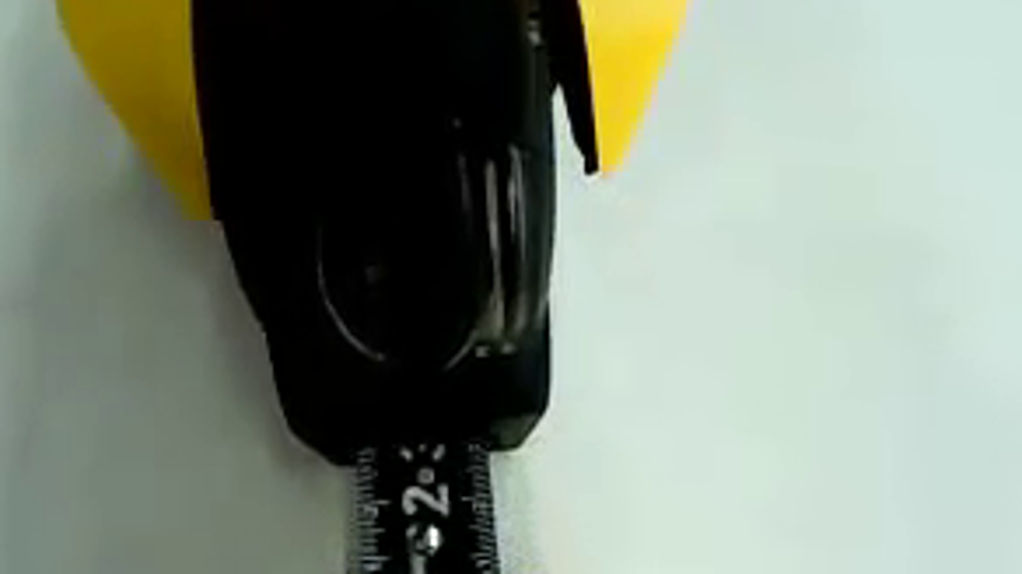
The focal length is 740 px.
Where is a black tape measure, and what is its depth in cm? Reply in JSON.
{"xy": [428, 572], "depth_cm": 11.4}
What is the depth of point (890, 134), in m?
0.167
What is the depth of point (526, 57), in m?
0.088
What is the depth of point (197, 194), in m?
0.117
